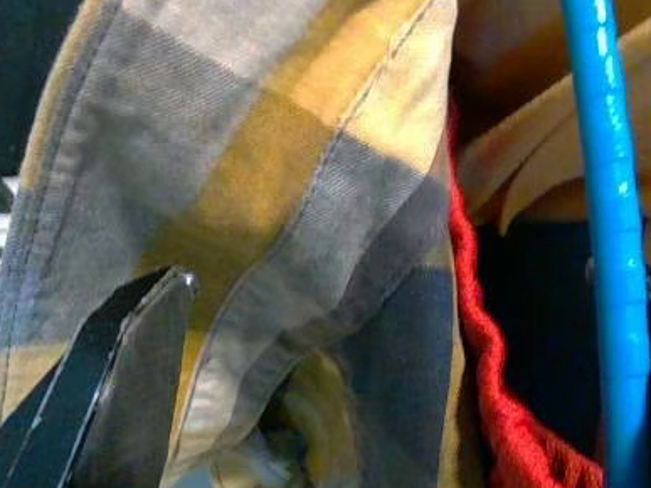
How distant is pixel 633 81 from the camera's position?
0.103 meters

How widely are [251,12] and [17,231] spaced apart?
0.049 m

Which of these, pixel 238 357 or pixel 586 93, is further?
pixel 238 357

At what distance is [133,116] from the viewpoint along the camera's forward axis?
9.7cm

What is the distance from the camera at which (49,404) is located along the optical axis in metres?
0.076

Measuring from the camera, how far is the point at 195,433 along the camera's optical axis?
15.3 centimetres

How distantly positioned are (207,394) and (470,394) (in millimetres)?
62

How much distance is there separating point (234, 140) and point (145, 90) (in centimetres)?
1.6

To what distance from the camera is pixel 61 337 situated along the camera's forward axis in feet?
0.391

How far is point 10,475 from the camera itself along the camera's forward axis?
7.0 cm

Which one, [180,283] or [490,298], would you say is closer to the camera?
[180,283]

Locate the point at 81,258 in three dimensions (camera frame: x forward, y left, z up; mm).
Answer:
(113, 39, -2)

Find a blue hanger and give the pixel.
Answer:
[603, 157]

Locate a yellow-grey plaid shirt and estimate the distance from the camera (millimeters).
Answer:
(256, 157), 107 millimeters

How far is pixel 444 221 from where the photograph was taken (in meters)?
0.114

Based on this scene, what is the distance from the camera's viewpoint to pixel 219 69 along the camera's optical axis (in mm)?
96

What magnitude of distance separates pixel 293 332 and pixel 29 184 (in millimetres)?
60

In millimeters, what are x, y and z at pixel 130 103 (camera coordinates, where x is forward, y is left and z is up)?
(95, 27, 19)
